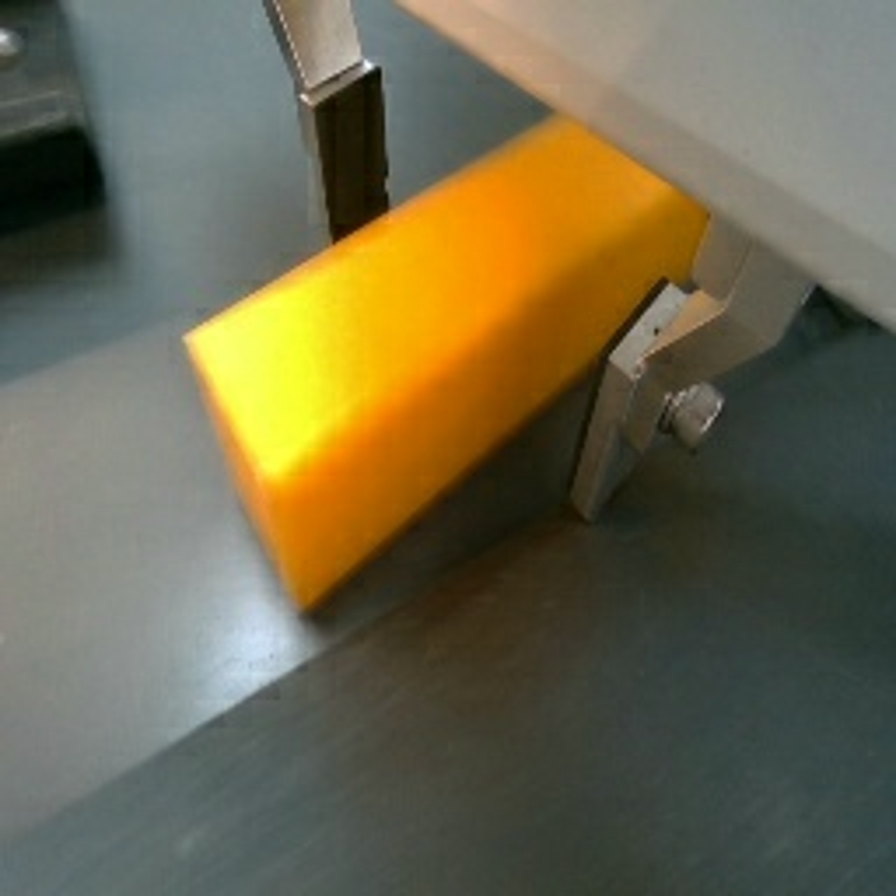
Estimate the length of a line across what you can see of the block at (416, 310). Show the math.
Physical size: about 5.8 cm
Opposite edges: (354, 238), (516, 426)
Size in the image = sqrt((516 - 354)^2 + (426 - 238)^2) = 248 px
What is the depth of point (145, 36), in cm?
21.3
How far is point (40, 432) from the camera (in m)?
0.145
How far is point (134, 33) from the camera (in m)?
0.214
